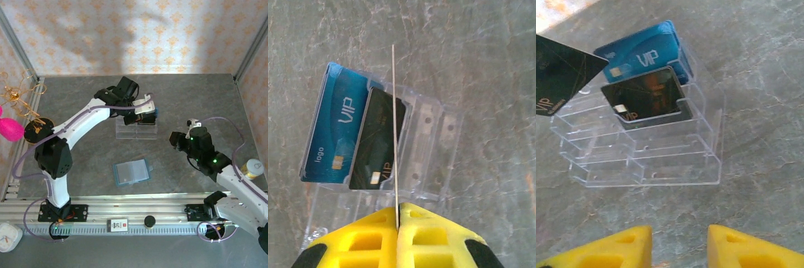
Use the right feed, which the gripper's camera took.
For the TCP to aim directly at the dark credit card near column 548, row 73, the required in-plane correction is 8.5 centimeters to the left and 3.3 centimeters up.
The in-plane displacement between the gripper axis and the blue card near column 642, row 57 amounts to 3.5 centimeters to the left and 3.0 centimeters up.
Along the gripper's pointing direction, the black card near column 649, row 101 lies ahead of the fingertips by 17.9 centimeters.
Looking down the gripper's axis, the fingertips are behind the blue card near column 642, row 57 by 18.6 centimeters.
